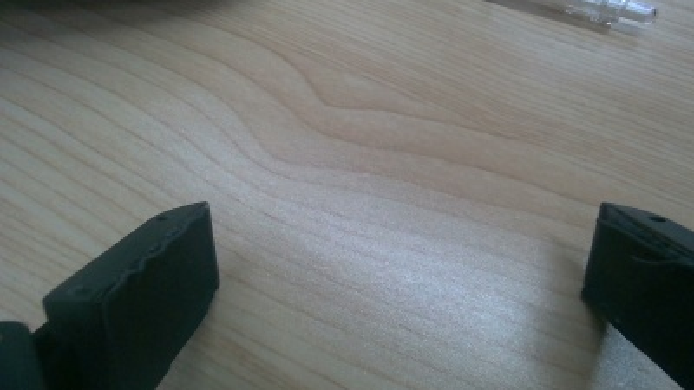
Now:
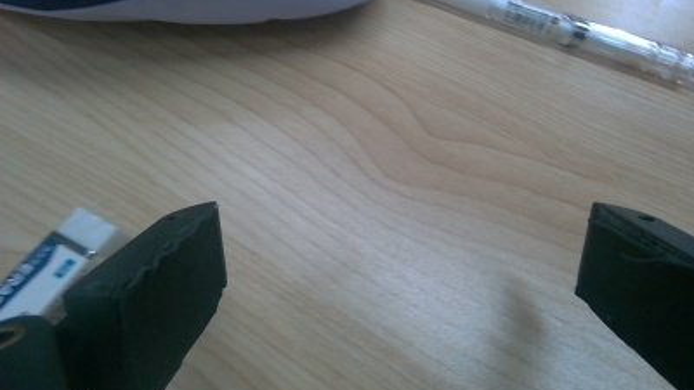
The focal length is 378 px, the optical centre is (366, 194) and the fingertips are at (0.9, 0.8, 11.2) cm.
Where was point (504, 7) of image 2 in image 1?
out of view
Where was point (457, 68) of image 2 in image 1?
[360, 25]
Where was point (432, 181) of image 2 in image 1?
[327, 157]
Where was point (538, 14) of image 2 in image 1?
out of view
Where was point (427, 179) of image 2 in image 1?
[321, 156]
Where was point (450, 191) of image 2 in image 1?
[347, 168]
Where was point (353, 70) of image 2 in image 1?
[238, 36]
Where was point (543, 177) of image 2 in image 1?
[458, 142]
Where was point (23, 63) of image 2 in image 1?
out of view
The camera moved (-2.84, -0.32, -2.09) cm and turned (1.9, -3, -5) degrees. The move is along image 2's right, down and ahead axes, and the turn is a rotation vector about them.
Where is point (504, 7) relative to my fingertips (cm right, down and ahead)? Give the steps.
Same point in image 1: out of view, so can't triangulate
Estimated depth ≈ 16.9 cm
Right of the camera = (x - centre x) * depth / focal length = (504 - 366) * 16.9 / 378 = 6.2 cm
Down from the camera = (y - centre y) * depth / focal length = (7 - 194) * 16.9 / 378 = -8.4 cm
Offset = (right, down, depth) - fingertips = (6.2, -8.4, 16.9) - (0.9, 0.8, 11.2) = (5.3, -9.2, 5.7) cm
Between the fingers? no
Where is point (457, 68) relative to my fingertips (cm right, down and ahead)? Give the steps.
Same point in image 1: (360, 25)
Lens distortion: small
Without the rotation = (360, 25) rotated by (-1.9, 3, 5) degrees = (394, 41)
Disparity in x = 394 - 457 = -63 px
Pixels from centre = 394 - 366 = 28 px
Depth = (focal length * move right - pixels from centre * move ahead) / disparity = (378 * (-2.84) - 28 * (-2.09)) / (-63) = (-1073.52 - (-58.52)) / (-63) = -1015 / (-63) = 16.1 cm
Right of the camera = (x - centre x) * depth / focal length = (457 - 366) * 16.1 / 378 = 3.9 cm
Down from the camera = (y - centre y) * depth / focal length = (68 - 194) * 16.1 / 378 = -5.4 cm
Offset = (right, down, depth) - fingertips = (3.9, -5.4, 16.1) - (0.9, 0.8, 11.2) = (3.0, -6.2, 4.9) cm
Between the fingers? no
